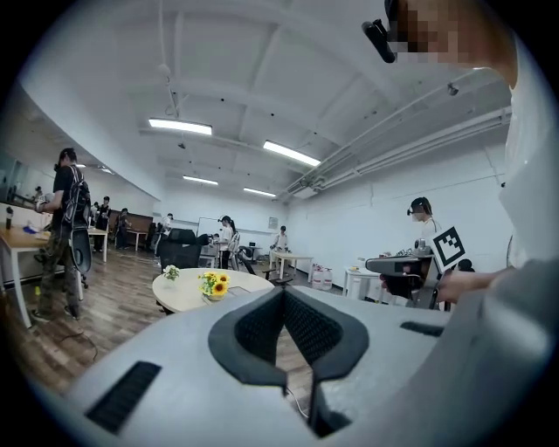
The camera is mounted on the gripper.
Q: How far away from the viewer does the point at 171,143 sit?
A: 9.8ft
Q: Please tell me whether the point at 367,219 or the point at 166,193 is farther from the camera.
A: The point at 166,193
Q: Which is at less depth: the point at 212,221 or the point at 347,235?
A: The point at 347,235
